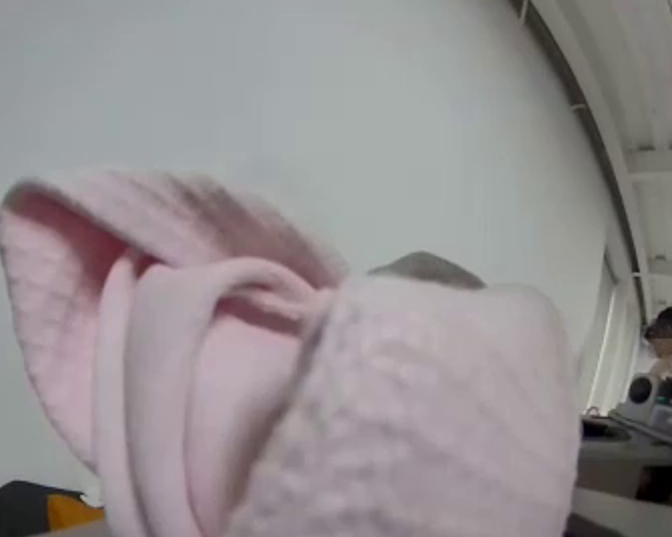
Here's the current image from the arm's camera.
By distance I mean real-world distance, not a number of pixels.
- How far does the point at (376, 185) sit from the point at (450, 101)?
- roughly 0.48 m
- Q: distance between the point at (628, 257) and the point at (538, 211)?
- roughly 3.17 m
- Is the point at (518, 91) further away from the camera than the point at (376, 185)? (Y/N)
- Y
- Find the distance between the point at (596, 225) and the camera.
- roughly 1.98 m
